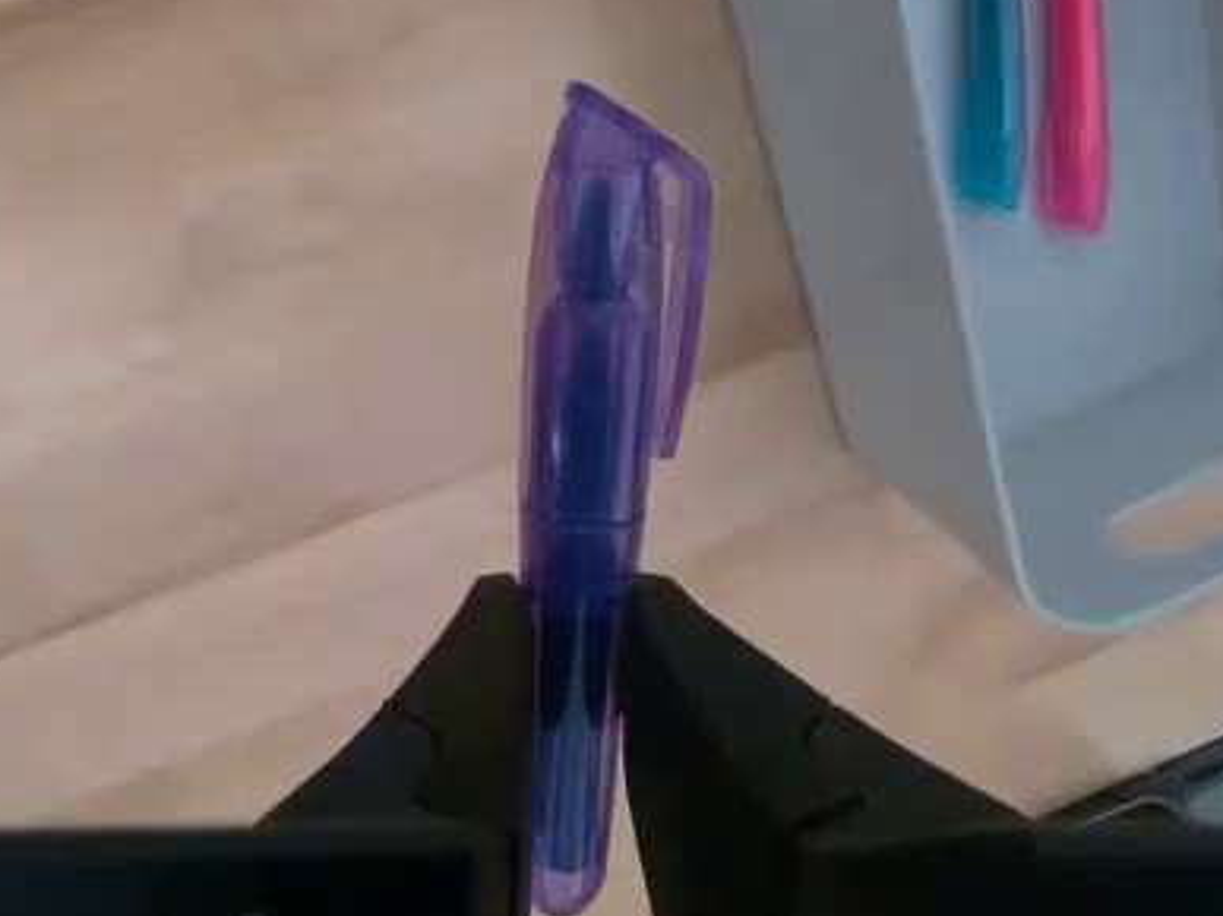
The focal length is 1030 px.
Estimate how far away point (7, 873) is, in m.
0.034
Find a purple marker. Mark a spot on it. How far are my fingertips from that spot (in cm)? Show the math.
Where the fingertips would meet: pixel (584, 633), depth ≈ 11.0 cm
Purple marker: pixel (624, 244), depth ≈ 8.9 cm
Forward = object depth - fingertip depth = 8.9 - 11.0 = -2.1 cm
Right of the fingertips ≈ 0.2 cm
Down from the fingertips ≈ -3.7 cm
Total distance = √(forward² + right² + down²) = √((-2.1)² + 0.2² + (-3.7)²) = 4.3 cm
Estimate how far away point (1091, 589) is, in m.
0.228
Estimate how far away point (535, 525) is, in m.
0.098
